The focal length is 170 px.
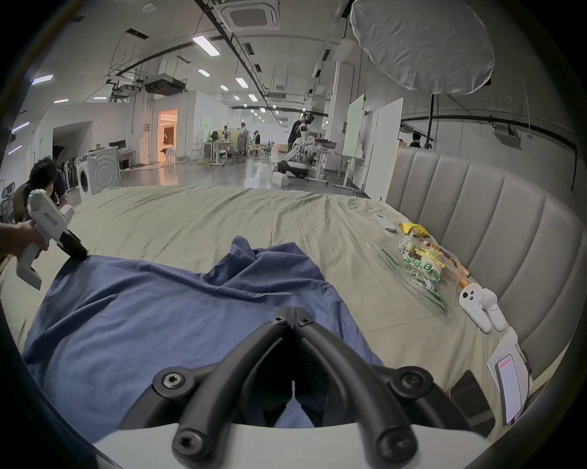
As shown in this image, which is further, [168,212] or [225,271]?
[168,212]

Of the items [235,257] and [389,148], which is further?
[389,148]

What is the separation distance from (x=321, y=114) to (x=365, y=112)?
3.271 m

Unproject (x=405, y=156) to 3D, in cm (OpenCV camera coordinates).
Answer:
(57.2, -40.4, 71.4)

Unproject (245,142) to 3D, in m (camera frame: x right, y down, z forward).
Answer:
(-1.751, -3.334, 5.565)

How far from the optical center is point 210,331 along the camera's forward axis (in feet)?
0.646

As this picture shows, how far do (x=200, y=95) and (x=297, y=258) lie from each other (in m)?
7.930

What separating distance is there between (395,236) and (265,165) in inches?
203.80

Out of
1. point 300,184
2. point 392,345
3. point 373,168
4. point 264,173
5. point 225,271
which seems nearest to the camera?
point 392,345

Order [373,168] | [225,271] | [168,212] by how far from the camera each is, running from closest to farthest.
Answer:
[225,271]
[168,212]
[373,168]

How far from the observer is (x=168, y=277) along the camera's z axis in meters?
0.254

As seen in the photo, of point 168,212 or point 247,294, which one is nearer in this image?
point 247,294

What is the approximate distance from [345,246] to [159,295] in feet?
1.386

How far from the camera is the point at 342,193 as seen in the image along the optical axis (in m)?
3.213

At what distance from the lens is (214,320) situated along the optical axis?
0.213 metres

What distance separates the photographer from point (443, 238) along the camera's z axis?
0.489 m

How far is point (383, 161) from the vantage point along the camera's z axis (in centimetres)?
239.0

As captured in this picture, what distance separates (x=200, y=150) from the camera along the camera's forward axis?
5457mm

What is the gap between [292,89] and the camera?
556.1 cm

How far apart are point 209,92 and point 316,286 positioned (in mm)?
8443

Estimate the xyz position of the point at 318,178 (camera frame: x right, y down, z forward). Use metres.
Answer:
(0.552, -1.280, 3.784)

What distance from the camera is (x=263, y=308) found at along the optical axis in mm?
247

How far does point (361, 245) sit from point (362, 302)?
0.681 feet
